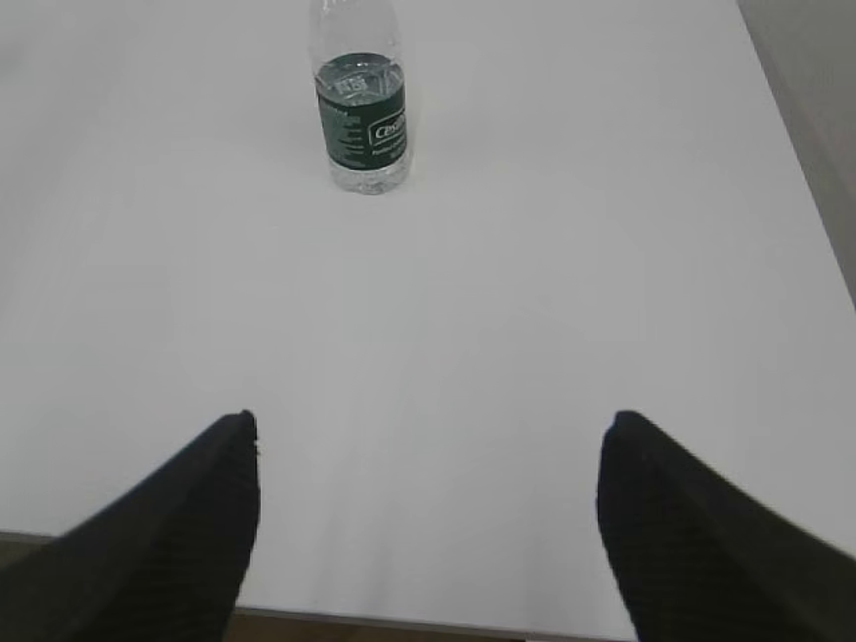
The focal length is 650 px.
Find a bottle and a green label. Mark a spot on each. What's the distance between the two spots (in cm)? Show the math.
Bottle: pixel (355, 43), depth ≈ 39.9 cm
Green label: pixel (367, 134), depth ≈ 43.7 cm
Difference in the image plane ≈ 4.6 cm
Depth difference = 43.7 - 39.9 = 3.8 cm
Straight-line distance = √(difference in the image plane² + depth difference²) = √(4.6² + 3.8²) = 6.0 cm
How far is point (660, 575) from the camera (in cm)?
9.5
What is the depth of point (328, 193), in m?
0.483
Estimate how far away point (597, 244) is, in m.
0.450
